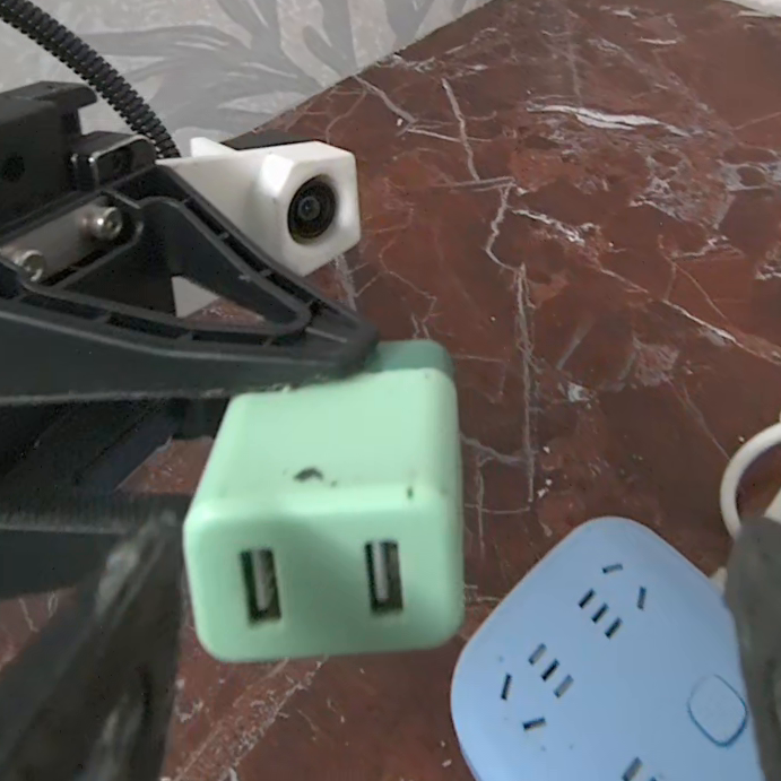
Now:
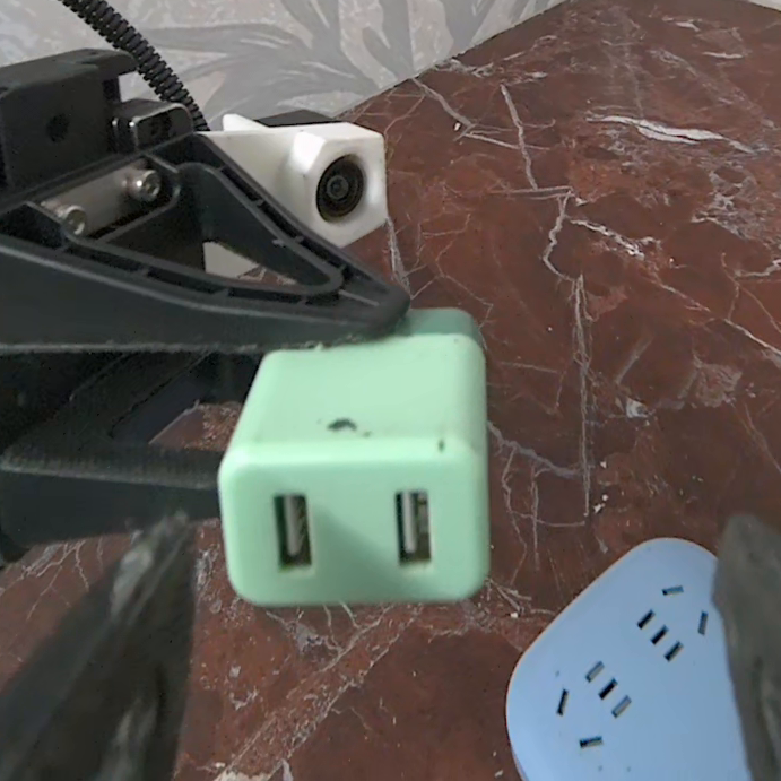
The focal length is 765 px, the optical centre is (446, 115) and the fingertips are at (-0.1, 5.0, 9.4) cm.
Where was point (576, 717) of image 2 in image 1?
[520, 700]
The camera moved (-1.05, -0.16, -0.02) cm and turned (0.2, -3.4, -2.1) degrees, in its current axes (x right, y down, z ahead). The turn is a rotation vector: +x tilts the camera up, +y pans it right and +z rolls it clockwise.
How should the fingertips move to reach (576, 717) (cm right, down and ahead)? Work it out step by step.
Match in image 1: (520, 700)
Lens distortion: small
With the camera's turn undone = (520, 700) rotated by (-0.2, 3.4, 2.1) degrees = (545, 711)
Shift in x = 545 - 576 = -31 px
Pixels from centre = 545 - 446 = 99 px
Depth = (focal length · move right - pixels from centre · move ahead) / shift = (765 · (-1.05) - 99 · (-0.02)) / (-31) = (-803.25 - (-1.98)) / (-31) = -801.27 / (-31) = 25.8 cm
Right of the camera ≈ 4.4 cm
Down from the camera ≈ 19.0 cm
From the fingertips = (right, down, depth) - fingertips = (4.4, 19.0, 25.8) - (-0.1, 5.0, 9.4) = (4.5, 14.0, 16.4) cm
If I closed now, would that point be between the fingertips? no
